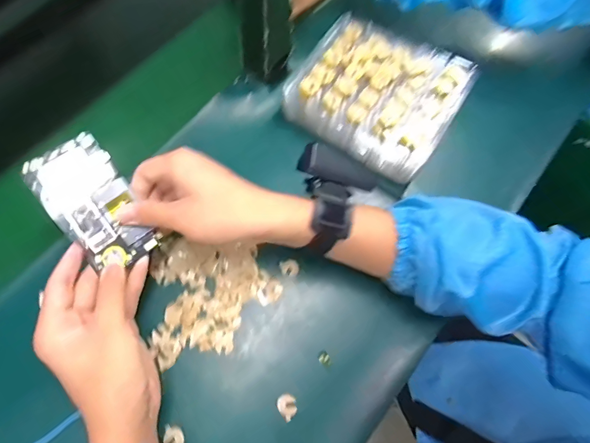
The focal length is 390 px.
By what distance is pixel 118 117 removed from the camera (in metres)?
0.627

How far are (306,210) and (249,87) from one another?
23.4 centimetres

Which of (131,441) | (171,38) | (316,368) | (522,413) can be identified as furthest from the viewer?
(171,38)

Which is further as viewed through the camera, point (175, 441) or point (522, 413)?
point (522, 413)

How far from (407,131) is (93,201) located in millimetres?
317

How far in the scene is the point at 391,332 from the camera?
402 millimetres

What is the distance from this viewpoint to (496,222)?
354 mm

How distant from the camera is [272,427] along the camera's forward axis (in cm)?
37.8

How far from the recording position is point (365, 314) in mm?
403

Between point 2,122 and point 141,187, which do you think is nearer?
point 141,187

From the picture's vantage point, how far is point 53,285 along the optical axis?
12.02 inches

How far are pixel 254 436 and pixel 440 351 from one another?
304 mm

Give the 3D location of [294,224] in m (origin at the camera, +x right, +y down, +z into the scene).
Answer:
(-0.002, 0.002, 0.328)

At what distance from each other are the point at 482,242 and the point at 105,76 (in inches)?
24.13

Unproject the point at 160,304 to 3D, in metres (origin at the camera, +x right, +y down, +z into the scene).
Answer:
(-0.139, 0.084, 0.387)

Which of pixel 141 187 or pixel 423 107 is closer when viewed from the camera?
pixel 141 187

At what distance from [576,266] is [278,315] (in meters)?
0.253

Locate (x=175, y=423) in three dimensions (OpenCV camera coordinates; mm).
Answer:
(-111, 183, 355)

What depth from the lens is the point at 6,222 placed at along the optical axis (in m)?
0.479

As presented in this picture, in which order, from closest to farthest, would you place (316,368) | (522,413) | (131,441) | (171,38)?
(131,441), (316,368), (522,413), (171,38)

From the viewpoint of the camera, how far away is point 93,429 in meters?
0.282

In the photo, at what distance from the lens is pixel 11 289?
1.430 feet

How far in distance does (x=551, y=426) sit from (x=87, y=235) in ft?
1.738
